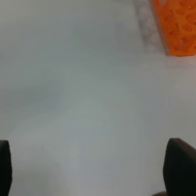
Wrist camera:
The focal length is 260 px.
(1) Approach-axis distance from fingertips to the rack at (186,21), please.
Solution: 32.5 centimetres
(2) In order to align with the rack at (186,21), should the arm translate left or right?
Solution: right
